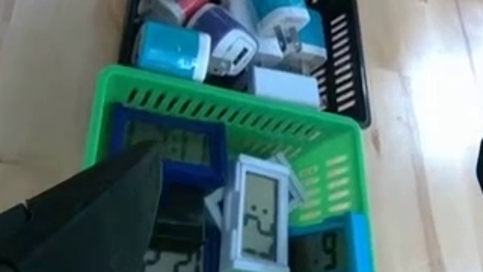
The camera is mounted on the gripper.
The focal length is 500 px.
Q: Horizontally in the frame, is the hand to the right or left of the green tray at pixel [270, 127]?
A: Right
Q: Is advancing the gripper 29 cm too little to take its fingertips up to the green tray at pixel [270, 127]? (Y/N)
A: N
